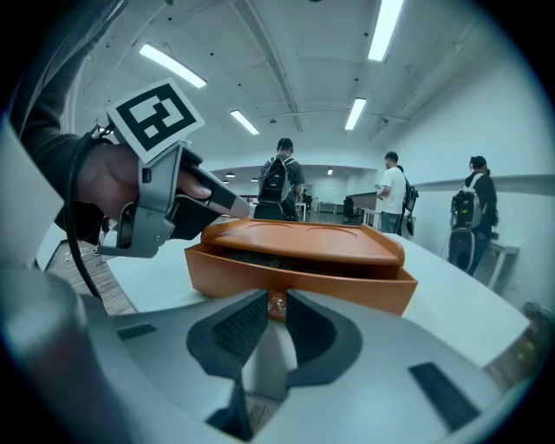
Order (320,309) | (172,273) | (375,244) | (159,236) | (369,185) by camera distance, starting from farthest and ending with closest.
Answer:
(369,185) > (172,273) > (375,244) > (159,236) > (320,309)

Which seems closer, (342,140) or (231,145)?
(342,140)

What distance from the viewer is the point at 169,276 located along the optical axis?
16.8cm

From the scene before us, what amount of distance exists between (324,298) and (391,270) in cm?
9.2

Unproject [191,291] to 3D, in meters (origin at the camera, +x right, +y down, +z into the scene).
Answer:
(-0.117, 0.089, 0.146)

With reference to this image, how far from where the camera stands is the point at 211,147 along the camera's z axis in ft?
15.261

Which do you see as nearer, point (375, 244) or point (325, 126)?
point (375, 244)

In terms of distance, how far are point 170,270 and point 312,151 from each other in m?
4.760

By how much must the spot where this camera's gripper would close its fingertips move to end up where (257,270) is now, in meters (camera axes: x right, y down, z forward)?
(-0.013, -0.010, 0.012)

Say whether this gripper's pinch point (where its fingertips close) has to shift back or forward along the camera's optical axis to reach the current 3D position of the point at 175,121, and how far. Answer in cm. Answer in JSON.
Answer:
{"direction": "back", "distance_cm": 3.2}

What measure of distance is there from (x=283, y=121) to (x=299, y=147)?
101.0 cm

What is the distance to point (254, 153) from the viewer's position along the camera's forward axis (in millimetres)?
4411

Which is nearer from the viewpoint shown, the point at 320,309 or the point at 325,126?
the point at 320,309

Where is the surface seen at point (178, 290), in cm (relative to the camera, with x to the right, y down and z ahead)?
(-13.6, 8.9, 14.1)

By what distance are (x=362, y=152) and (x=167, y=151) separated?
500.0 cm

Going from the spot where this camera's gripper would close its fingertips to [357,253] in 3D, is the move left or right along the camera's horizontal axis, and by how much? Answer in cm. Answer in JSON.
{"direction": "right", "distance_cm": 8.9}

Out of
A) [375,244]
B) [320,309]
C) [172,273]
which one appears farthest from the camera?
[172,273]

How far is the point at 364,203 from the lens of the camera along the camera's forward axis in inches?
171.25

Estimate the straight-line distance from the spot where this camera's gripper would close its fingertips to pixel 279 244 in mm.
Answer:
47

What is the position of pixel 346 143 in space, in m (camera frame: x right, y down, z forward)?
(2.203, -2.664, 3.595)

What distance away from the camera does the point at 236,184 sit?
5378mm

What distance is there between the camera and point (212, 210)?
0.447 ft

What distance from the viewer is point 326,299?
0.259 feet

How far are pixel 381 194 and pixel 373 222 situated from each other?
10.310 feet

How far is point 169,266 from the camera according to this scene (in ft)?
0.639

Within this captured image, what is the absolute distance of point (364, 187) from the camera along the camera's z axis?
453.8 centimetres

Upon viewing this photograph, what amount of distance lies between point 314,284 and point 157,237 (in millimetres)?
151
